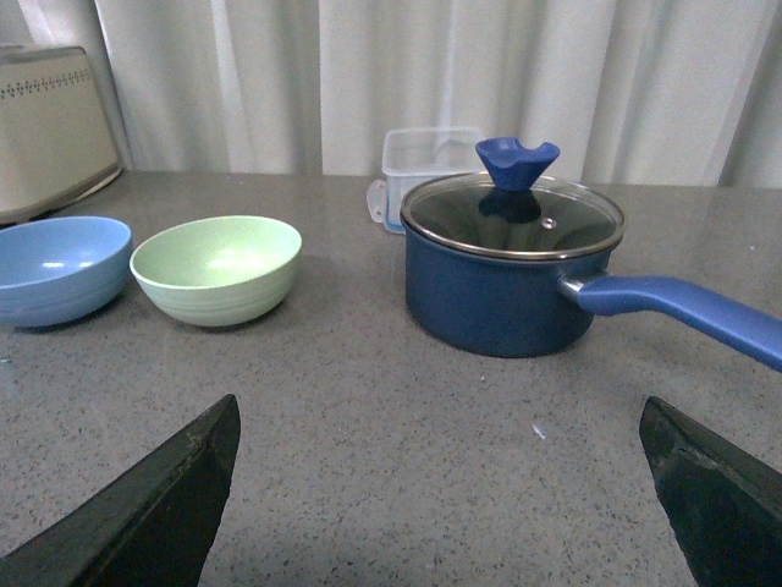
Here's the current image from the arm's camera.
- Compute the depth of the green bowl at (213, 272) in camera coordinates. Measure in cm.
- 43.9 centimetres.
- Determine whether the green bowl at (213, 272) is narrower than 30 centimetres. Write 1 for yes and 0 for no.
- 1
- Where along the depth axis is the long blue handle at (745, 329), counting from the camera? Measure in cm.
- 22.6 centimetres.
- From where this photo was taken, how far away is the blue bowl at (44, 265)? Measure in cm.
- 44.0 centimetres.
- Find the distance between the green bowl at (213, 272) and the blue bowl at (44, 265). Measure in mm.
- 156 millimetres.
